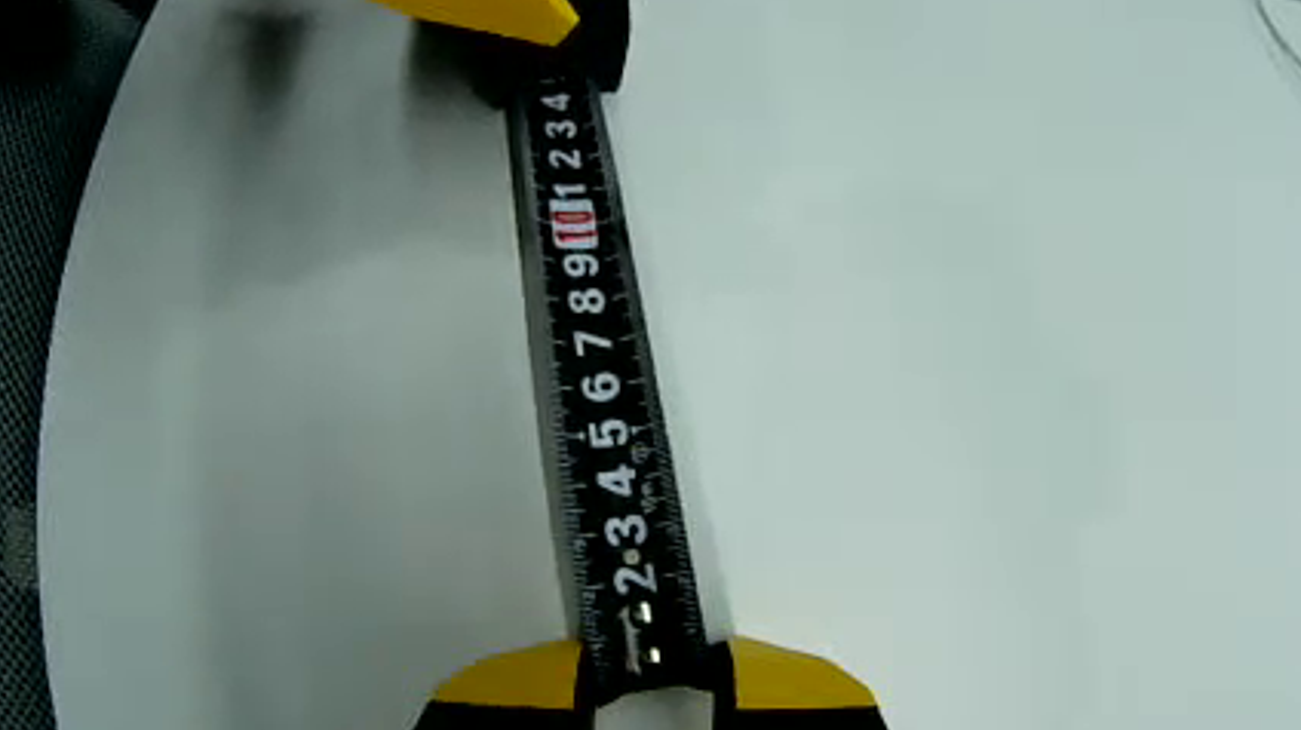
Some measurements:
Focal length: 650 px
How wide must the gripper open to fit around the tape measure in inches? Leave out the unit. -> 0.9
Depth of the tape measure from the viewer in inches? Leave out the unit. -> 4.5
